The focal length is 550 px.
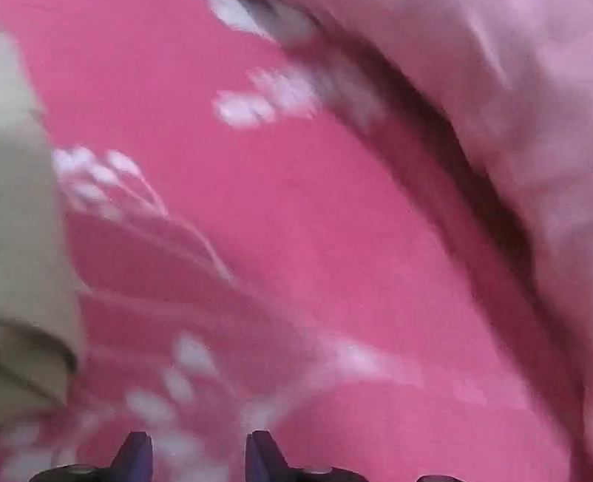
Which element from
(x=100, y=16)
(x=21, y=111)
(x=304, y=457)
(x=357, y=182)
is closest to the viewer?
(x=304, y=457)

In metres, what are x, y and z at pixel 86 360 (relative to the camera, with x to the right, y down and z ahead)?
(-0.082, 0.046, 0.202)

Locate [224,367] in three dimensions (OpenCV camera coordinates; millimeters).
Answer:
(-28, 50, 215)

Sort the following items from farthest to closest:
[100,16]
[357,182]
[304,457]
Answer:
[100,16] → [357,182] → [304,457]

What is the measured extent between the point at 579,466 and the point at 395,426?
9.5 cm

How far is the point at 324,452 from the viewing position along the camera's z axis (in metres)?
0.20

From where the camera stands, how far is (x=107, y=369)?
7.96 inches

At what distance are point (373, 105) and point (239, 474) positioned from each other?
243mm

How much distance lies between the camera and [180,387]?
0.20m

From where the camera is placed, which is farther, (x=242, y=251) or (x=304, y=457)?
(x=242, y=251)

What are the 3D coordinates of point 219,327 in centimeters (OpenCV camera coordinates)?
(-3.2, 3.6, 22.5)

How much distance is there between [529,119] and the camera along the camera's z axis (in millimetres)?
208

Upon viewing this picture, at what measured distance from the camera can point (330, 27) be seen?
39.3cm

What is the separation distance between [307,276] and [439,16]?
0.444ft

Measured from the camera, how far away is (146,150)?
0.948ft

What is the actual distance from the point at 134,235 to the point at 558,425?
8.49 inches

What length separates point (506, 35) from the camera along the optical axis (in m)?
0.21

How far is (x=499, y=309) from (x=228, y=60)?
24.3 cm

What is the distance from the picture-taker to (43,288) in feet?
0.62

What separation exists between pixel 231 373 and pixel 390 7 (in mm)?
189

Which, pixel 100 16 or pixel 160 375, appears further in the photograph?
pixel 100 16

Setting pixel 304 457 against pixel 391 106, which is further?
pixel 391 106

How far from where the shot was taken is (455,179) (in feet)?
1.00
